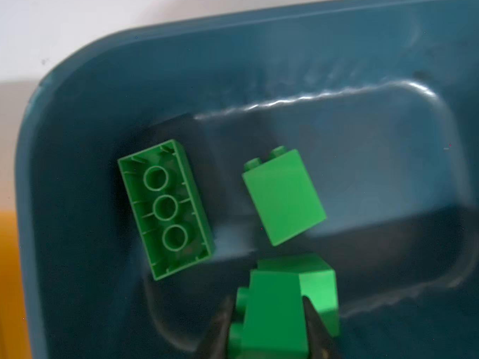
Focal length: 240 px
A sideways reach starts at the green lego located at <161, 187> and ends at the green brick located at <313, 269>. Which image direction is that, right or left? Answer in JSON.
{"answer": "right"}
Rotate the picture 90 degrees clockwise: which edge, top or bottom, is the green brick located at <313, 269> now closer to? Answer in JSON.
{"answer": "bottom"}
